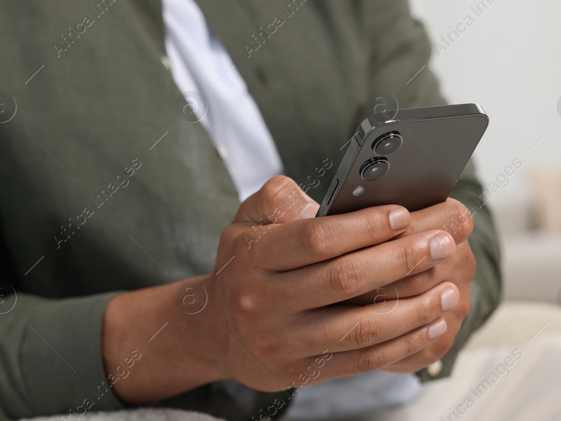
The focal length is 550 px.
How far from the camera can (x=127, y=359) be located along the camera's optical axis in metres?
0.45

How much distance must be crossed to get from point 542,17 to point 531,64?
0.22 m

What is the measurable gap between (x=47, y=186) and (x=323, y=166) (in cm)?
31

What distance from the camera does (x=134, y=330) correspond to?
45 centimetres

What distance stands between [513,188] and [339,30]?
101 inches

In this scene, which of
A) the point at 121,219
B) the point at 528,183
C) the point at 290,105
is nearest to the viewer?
the point at 121,219

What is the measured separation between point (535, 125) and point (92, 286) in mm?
2637

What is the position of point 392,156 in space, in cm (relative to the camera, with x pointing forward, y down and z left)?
(33, -3, -7)

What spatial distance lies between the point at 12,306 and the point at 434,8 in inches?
117

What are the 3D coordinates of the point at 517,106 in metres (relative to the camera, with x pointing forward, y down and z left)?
(2.72, -0.52, -1.19)

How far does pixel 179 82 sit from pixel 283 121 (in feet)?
0.41

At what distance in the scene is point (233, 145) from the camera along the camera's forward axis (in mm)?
633

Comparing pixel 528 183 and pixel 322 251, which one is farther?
pixel 528 183

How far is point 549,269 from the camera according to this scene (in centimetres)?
199

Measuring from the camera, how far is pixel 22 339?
1.50 ft

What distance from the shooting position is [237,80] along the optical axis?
0.64 metres

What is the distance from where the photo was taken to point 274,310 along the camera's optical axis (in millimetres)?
363

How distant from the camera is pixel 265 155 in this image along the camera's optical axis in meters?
0.64

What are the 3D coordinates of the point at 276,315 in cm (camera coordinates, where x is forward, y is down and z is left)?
(37, 7, 0)

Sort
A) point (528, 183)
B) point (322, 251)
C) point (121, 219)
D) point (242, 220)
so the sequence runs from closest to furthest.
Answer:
point (322, 251) < point (242, 220) < point (121, 219) < point (528, 183)

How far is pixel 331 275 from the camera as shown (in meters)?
0.34

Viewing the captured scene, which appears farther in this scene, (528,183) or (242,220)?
(528,183)

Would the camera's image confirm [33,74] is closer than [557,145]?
Yes
